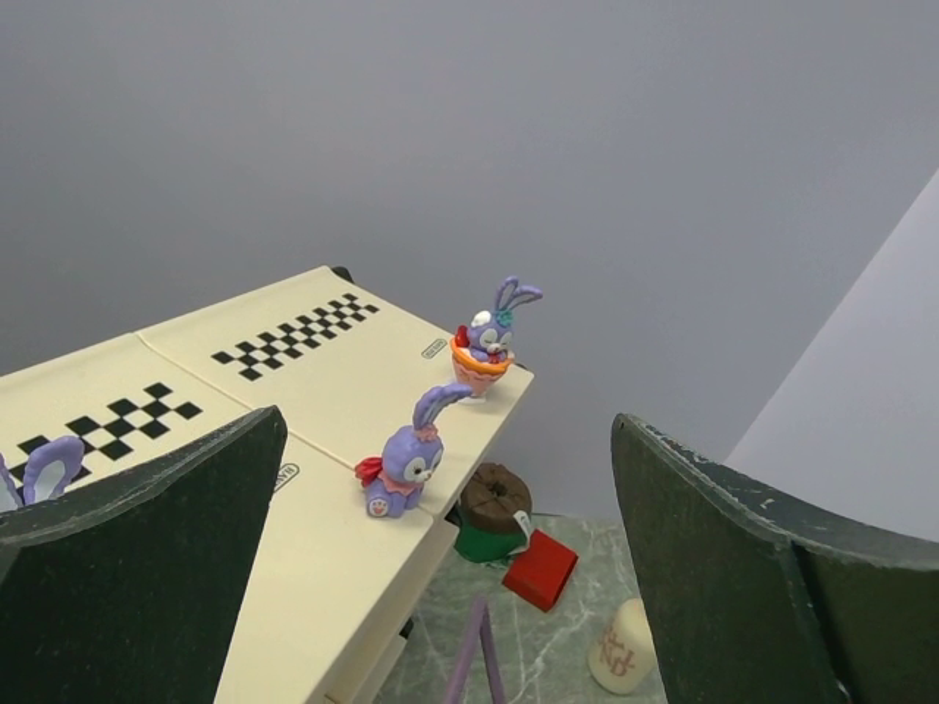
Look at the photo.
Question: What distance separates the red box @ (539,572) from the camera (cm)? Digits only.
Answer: 89.5

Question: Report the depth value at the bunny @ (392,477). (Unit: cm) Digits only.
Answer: 31.1

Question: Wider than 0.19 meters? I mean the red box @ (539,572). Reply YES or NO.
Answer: NO

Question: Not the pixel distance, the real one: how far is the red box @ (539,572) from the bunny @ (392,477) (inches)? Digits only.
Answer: 26.1

